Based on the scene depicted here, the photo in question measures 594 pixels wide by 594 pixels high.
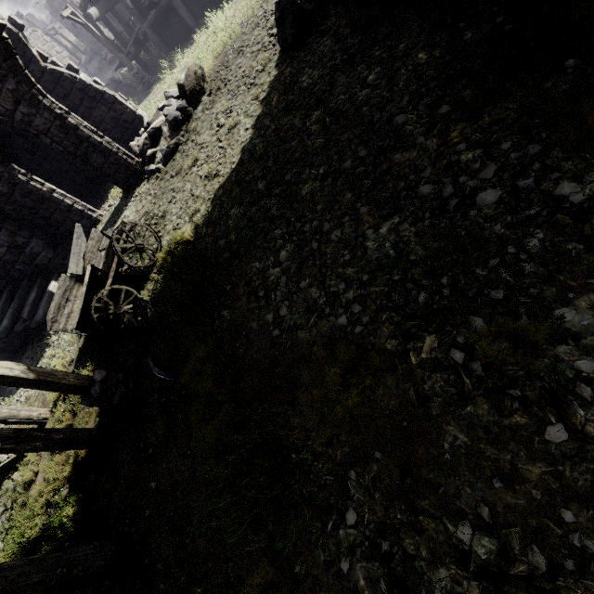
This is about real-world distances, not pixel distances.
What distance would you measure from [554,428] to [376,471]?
167 centimetres

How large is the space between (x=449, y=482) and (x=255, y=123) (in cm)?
847

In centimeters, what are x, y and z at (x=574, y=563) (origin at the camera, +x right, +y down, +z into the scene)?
(201, 193, 215)

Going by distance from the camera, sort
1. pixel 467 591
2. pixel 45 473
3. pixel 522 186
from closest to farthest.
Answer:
pixel 467 591, pixel 522 186, pixel 45 473

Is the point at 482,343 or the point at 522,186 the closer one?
the point at 482,343

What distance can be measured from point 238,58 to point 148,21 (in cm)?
1168

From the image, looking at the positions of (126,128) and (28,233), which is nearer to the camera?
(28,233)

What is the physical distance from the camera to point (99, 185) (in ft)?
46.3

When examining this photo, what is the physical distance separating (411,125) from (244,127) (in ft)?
16.8

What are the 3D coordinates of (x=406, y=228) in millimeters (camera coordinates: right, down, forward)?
(1495, -935, 4070)

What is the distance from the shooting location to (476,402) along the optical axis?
2869 millimetres

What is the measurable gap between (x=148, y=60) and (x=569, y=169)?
27123 mm

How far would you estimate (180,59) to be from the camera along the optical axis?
16531mm

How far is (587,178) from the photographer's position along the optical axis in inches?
118

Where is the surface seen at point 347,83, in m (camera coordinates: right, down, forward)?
(1.06, -4.47, 6.20)

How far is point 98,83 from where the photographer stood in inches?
456

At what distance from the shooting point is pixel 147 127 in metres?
11.4

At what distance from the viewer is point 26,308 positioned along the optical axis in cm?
1090

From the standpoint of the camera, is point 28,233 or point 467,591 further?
point 28,233

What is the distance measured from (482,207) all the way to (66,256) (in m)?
14.4

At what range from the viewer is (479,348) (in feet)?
9.77

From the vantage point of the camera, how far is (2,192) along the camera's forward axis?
1052 cm

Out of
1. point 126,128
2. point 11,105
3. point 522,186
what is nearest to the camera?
point 522,186
